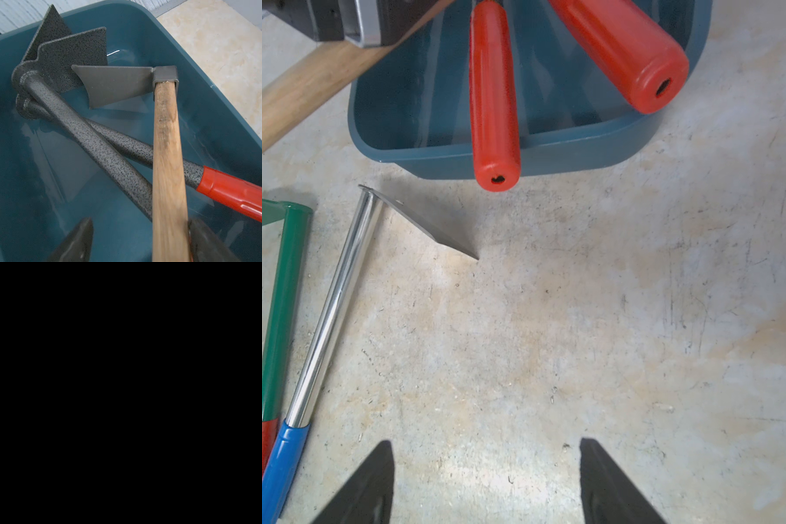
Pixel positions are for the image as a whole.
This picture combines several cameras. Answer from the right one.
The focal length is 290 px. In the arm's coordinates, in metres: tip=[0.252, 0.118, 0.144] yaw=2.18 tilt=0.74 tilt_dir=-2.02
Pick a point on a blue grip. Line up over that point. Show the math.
Blue grip: pixel (282, 472)
Where the gripper would land: (565, 380)
Error right in the picture ≈ -0.282 m
Error up in the picture ≈ -0.101 m
Picture right, in the arm's axes = (cos(yaw), sin(yaw)) = (cos(2.18), sin(2.18)) = (-0.572, 0.820)
Picture up, in the arm's axes = (-sin(yaw), cos(yaw)) = (-0.820, -0.572)
Move = error right · picture right + error up · picture up = -0.282 · (-0.572, 0.820) + (-0.101) · (-0.820, -0.572) = (0.244, -0.173) m
Target = tip + move = (0.252, 0.118) + (0.244, -0.173) = (0.496, -0.055) m
Length of the move = √(0.244² + (-0.173)²) = 0.299 m
Lined up before the move (within 0.02 m)? 0.299 ≥ 0.02, so no
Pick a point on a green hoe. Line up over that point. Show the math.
Green hoe: pixel (280, 294)
Where the gripper would land: (565, 380)
Error right in the picture ≈ -0.310 m
Error up in the picture ≈ 0.068 m
Picture right, in the arm's axes = (cos(yaw), sin(yaw)) = (cos(2.18), sin(2.18)) = (-0.572, 0.820)
Picture up, in the arm's axes = (-sin(yaw), cos(yaw)) = (-0.820, -0.572)
Move = error right · picture right + error up · picture up = -0.310 · (-0.572, 0.820) + 0.068 · (-0.820, -0.572) = (0.122, -0.293) m
Target = tip + move = (0.252, 0.118) + (0.122, -0.293) = (0.374, -0.175) m
Length of the move = √(0.122² + (-0.293)²) = 0.317 m
Lined up before the move (within 0.02 m)? 0.317 ≥ 0.02, so no
